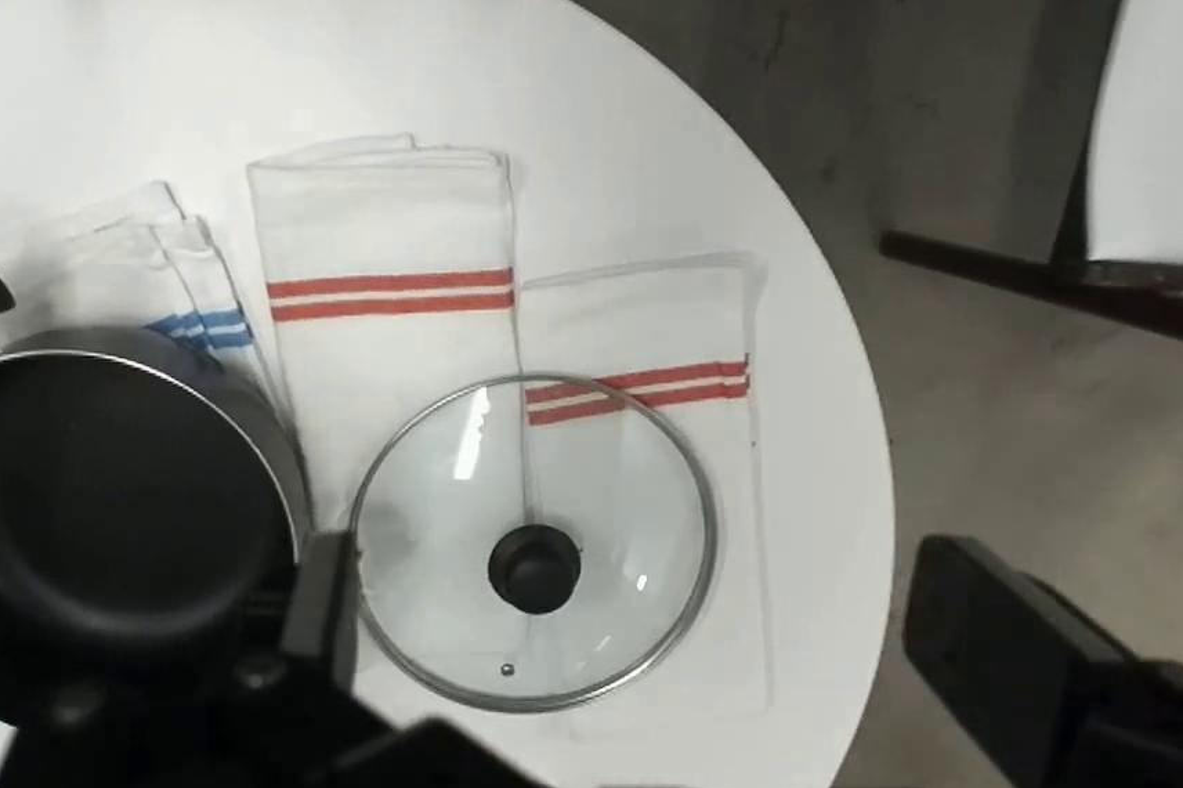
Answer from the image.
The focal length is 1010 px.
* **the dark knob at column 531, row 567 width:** 56 mm
